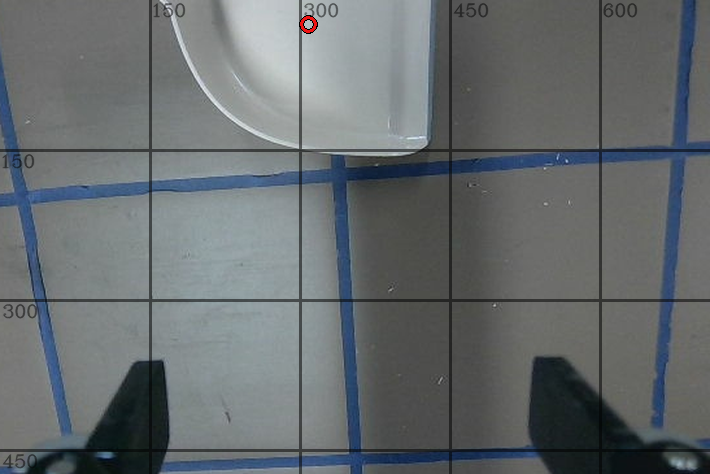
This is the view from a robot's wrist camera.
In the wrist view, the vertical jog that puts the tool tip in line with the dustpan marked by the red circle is 4.5 inches up.
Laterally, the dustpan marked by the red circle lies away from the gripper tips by 0.6 inches to the left.
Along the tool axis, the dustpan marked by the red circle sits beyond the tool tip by 11.0 inches.
